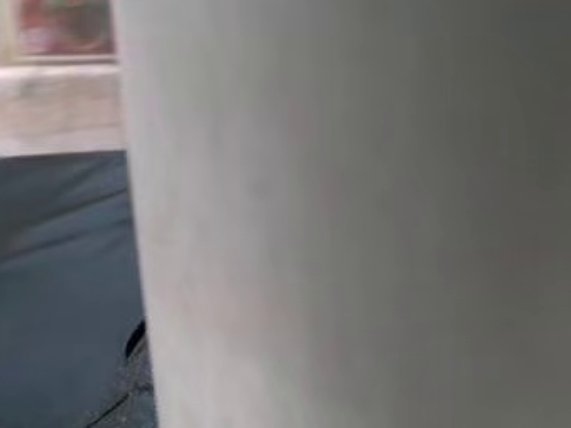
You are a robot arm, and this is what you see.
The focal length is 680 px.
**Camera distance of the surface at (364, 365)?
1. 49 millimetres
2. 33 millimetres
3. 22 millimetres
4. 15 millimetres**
1

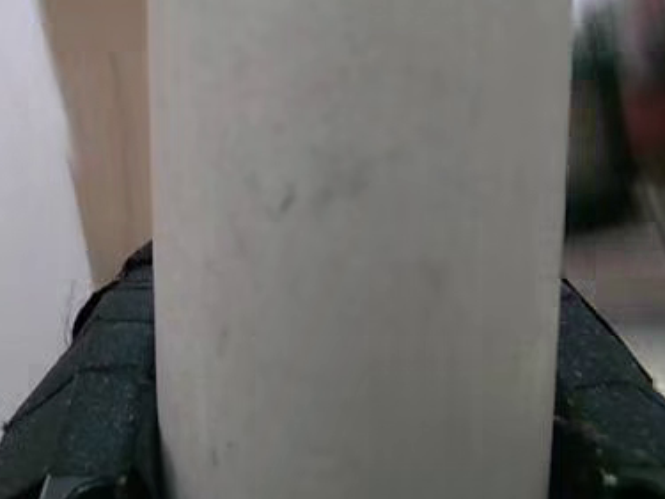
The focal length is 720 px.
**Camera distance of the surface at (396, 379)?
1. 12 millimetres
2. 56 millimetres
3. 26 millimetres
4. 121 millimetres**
2

